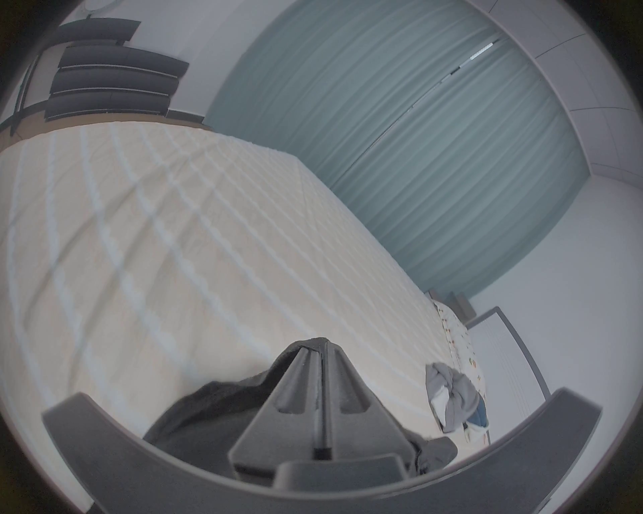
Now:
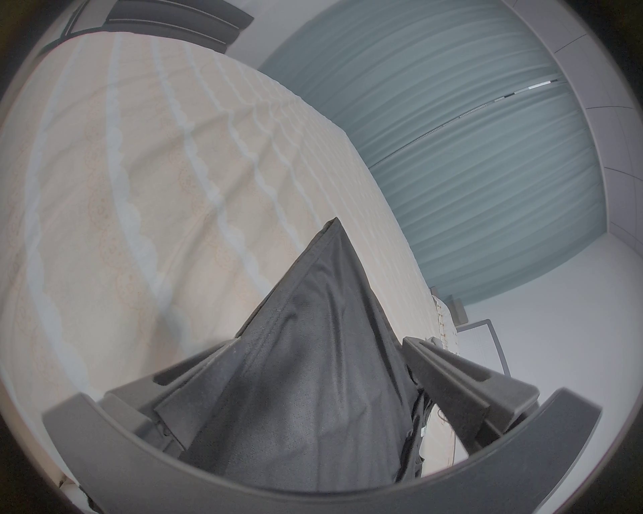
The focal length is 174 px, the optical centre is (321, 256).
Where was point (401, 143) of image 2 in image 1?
[358, 153]
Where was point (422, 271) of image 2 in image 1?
[415, 276]
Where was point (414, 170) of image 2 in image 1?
[379, 176]
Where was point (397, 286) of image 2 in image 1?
[371, 326]
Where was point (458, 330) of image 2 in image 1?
[468, 327]
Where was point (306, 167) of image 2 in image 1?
[206, 230]
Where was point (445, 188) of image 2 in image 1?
[415, 186]
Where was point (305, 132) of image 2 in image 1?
[221, 179]
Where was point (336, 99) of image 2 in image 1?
[284, 125]
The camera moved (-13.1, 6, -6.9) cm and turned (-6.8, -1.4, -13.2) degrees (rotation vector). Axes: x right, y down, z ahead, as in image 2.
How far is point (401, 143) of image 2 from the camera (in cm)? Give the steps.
In image 1: (358, 153)
Lens distortion: too large to triangulate
Depth ≈ 115.7 cm
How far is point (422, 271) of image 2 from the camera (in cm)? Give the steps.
In image 1: (415, 276)
Lens distortion: too large to triangulate
Depth ≈ 153.6 cm
